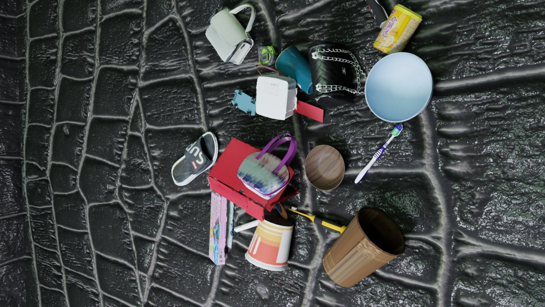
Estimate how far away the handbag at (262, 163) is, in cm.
99.2
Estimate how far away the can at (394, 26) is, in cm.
88.1
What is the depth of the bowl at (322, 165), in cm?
102.6
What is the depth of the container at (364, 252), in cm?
93.3
